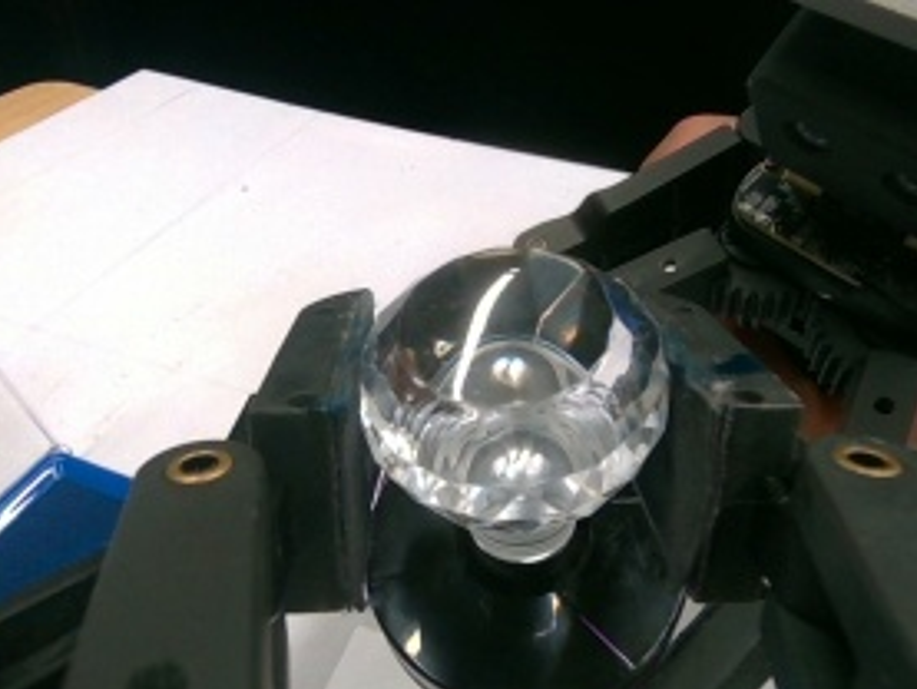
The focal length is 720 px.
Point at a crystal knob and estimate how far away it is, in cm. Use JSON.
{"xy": [514, 372], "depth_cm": 8.3}
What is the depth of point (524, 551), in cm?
9.6
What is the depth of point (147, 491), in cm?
7.3
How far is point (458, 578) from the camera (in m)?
0.10
